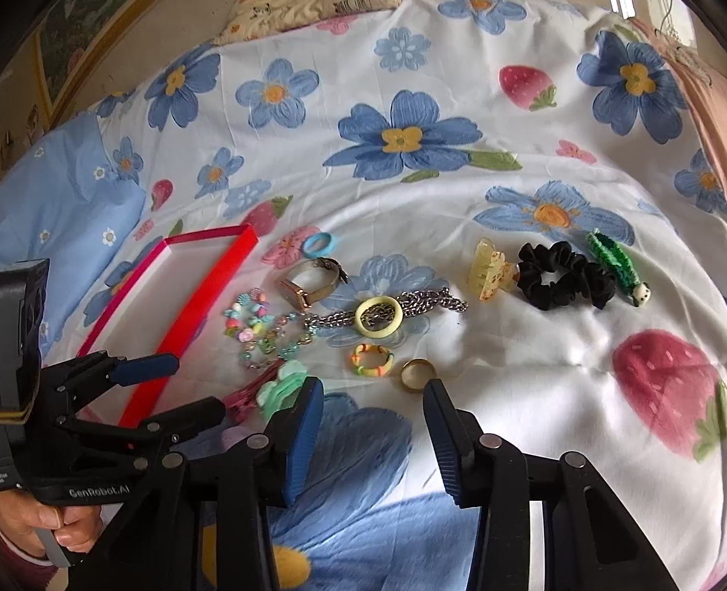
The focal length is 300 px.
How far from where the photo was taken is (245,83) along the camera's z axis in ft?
1.61

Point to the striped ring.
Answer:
(370, 359)

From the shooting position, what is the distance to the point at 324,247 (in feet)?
1.06

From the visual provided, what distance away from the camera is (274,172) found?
553 mm

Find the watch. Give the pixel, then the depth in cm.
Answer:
(311, 279), 29.1 cm

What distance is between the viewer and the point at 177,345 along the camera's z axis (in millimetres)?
245

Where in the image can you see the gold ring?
(416, 372)

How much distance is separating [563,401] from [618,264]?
15.1 cm

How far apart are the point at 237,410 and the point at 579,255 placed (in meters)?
0.28

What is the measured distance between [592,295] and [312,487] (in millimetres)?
216

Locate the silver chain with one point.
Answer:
[427, 305]

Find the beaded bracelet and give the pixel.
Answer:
[247,312]

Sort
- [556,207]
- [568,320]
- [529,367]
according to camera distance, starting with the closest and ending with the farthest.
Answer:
[529,367]
[568,320]
[556,207]

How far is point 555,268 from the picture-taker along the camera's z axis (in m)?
0.20

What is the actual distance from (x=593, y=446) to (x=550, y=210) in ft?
0.85

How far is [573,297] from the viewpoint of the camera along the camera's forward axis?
17.5 centimetres

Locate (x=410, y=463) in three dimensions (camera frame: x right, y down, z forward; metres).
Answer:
(0.021, 0.076, 0.118)

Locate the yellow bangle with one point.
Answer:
(379, 317)

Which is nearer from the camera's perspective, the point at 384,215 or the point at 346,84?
the point at 384,215

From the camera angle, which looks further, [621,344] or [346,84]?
[346,84]

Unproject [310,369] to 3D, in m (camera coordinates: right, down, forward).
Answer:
(-0.038, 0.052, 0.206)

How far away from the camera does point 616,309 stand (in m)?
0.17

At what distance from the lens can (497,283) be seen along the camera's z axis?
21.3cm
